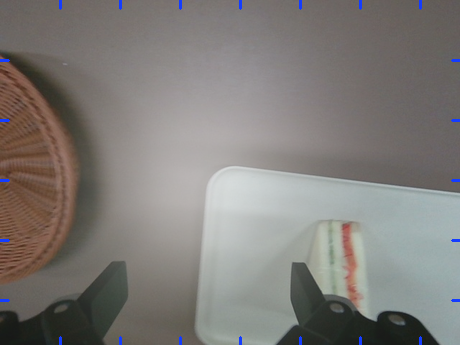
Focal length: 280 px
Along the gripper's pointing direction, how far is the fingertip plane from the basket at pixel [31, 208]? about 197 millimeters
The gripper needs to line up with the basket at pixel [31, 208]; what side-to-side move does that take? left 247 millimeters
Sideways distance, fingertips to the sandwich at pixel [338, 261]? right 134 millimeters
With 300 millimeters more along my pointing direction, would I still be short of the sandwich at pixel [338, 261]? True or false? false
